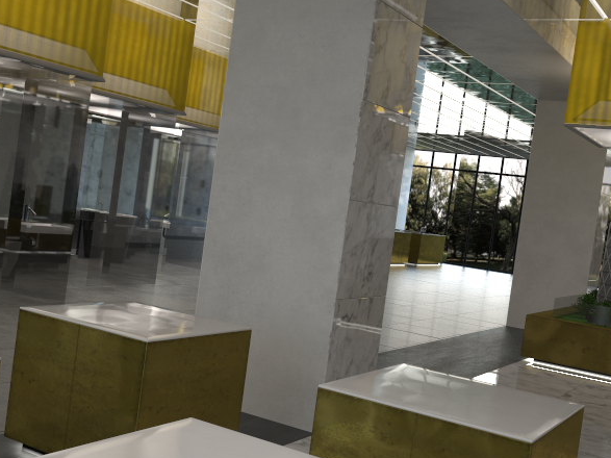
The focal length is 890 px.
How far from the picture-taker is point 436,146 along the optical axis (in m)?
46.1

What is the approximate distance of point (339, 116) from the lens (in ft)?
29.7

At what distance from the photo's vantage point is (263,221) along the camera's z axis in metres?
9.40

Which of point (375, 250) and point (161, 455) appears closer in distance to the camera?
point (161, 455)

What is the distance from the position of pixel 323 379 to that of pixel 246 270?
1.39 m

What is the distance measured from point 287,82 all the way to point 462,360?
772cm

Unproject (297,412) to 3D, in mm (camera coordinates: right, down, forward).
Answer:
(-115, 1864, 9171)

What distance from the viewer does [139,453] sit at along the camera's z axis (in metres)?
3.66

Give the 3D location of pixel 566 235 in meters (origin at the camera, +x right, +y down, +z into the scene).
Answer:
(5.85, 0.14, 21.66)

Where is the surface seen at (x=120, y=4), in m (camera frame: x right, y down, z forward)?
(-3.66, -4.46, 17.25)

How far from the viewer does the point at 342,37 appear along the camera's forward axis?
357 inches

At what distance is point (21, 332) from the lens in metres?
6.82

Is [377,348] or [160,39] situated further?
[160,39]

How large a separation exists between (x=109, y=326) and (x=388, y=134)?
167 inches

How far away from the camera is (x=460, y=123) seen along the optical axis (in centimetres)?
3411

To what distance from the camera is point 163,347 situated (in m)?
6.48

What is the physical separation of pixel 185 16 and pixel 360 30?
1058 cm

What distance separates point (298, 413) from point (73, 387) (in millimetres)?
3148

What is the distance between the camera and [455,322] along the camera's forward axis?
69.8 ft

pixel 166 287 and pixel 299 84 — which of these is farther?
pixel 166 287

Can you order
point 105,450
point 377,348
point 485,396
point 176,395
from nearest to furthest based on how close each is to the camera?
point 105,450, point 485,396, point 176,395, point 377,348

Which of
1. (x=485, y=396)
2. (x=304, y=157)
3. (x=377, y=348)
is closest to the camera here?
(x=485, y=396)

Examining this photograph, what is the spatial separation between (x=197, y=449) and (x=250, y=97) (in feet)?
20.1
